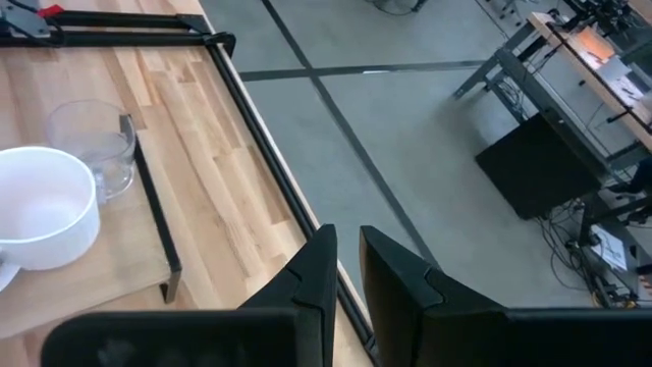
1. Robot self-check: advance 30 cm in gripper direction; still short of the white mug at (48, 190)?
No
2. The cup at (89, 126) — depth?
Roughly 35.0 cm
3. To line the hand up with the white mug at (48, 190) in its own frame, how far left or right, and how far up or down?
Left 25.6 cm / down 5.4 cm
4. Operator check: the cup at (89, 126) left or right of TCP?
Left
